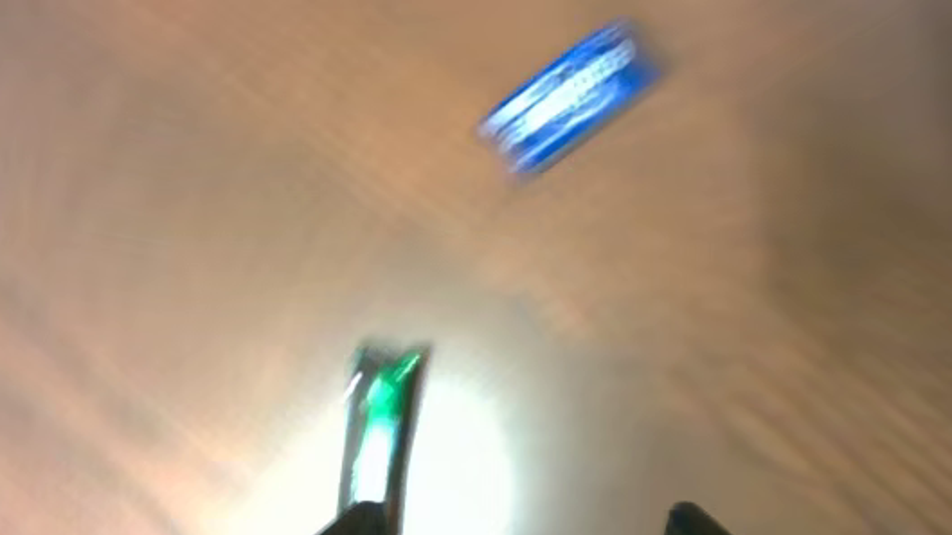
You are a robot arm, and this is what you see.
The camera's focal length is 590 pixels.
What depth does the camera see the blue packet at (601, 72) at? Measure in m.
~0.308 meters.
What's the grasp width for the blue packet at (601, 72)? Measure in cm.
~4.2 centimeters.
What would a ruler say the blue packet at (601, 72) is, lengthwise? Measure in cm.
~9.6 centimeters.
